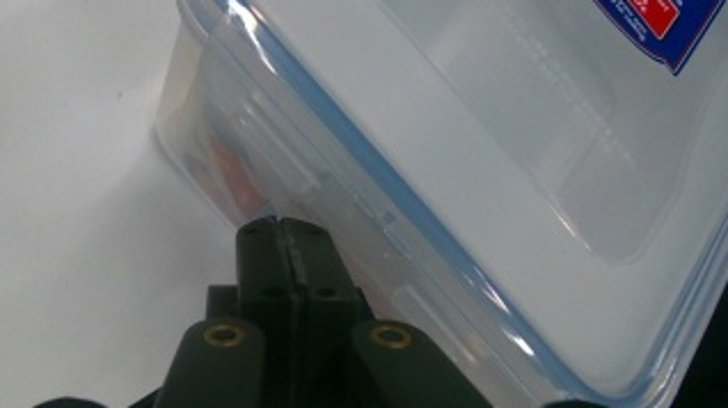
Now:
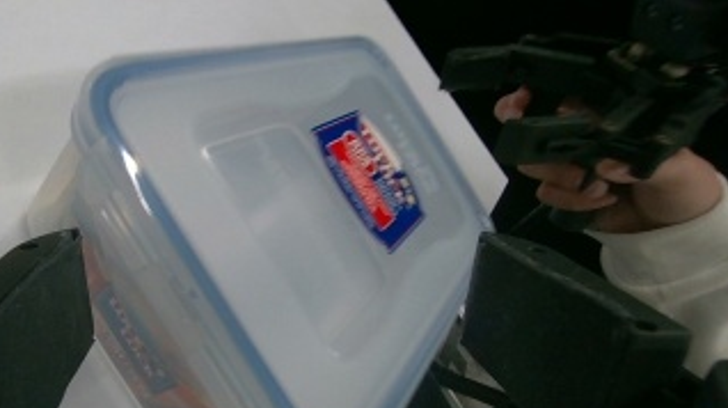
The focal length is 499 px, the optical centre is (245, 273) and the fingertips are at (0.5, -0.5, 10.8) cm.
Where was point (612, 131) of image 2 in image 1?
out of view
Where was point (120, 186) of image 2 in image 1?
[256, 78]
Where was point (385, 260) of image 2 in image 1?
[668, 87]
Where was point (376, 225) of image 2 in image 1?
[651, 32]
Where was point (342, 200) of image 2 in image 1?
[590, 2]
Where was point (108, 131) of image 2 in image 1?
[225, 1]
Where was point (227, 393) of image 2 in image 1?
[450, 334]
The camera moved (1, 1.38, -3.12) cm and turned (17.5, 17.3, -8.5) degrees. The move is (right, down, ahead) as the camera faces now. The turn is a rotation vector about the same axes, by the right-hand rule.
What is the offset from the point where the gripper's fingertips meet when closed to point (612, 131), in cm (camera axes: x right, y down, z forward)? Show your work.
Match in image 1: out of view, so can't triangulate
Depth by eye ~ 24.9 cm
Right of the camera ~ 18.6 cm
Down from the camera ~ -7.1 cm
From the fingertips = (right, down, depth) - fingertips = (18.6, -7.1, 24.9) - (0.5, -0.5, 10.8) = (18.1, -6.6, 14.1) cm
If I closed now, would that point be between the fingertips? no
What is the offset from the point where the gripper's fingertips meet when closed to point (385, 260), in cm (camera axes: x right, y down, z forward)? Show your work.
Match in image 1: (668, 87)
Lens distortion: small
With the camera's turn undone = (668, 87) rotated by (-17.5, -17.3, 8.5) degrees = (453, 305)
Disparity in x = 453 - 385 = 68 px
Pixels from centre = 453 - 245 = 208 px
Depth = (focal length * move right - pixels from centre * move ahead) / disparity = (499 * 1 - 208 * (-3.12)) / 68 = (499 - (-648.96)) / 68 = 1147.96 / 68 = 16.9 cm
Right of the camera = (x - centre x) * depth / focal length = (385 - 245) * 16.9 / 499 = 4.7 cm
Down from the camera = (y - centre y) * depth / focal length = (260 - 273) * 16.9 / 499 = -0.4 cm
From the fingertips = (right, down, depth) - fingertips = (4.7, -0.4, 16.9) - (0.5, -0.5, 10.8) = (4.2, 0.1, 6.1) cm
If I closed now, would that point be between the fingertips? no
